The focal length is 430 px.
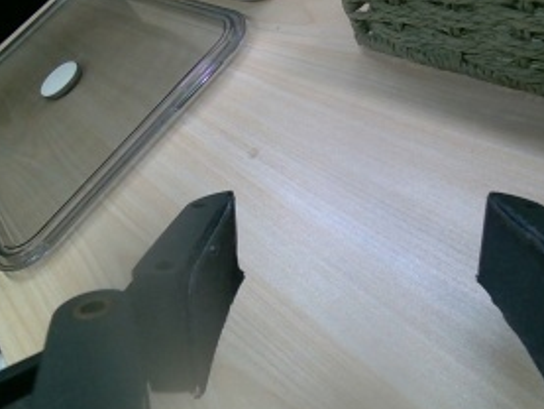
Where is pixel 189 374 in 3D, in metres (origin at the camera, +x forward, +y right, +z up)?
(0.076, -0.014, -0.029)

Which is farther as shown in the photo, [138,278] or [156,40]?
[156,40]

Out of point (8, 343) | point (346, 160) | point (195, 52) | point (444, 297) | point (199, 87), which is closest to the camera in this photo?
point (444, 297)

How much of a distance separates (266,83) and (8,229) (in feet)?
0.59

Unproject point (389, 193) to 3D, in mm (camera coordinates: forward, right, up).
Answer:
(164, 47, 4)

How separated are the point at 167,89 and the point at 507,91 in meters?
0.20

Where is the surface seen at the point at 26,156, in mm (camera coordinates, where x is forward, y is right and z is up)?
(315, -169, 34)

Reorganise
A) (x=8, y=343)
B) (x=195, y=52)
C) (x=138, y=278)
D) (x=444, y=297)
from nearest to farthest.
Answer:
(x=138, y=278) → (x=444, y=297) → (x=8, y=343) → (x=195, y=52)

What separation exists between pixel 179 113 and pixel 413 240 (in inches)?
6.50

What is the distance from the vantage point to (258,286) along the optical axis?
0.566 ft

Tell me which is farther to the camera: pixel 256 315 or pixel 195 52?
pixel 195 52

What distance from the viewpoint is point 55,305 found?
0.23m

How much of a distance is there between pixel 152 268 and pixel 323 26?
0.666ft

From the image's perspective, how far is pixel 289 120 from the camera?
0.21 metres

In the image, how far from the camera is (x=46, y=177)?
0.946ft

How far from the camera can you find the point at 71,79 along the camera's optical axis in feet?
1.10

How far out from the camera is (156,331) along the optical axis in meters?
0.07

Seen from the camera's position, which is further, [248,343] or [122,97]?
[122,97]

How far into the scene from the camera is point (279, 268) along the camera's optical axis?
17.2cm

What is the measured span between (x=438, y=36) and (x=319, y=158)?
0.07m

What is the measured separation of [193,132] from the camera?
0.24 meters

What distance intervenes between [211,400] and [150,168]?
133mm

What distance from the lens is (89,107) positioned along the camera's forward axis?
1.021ft
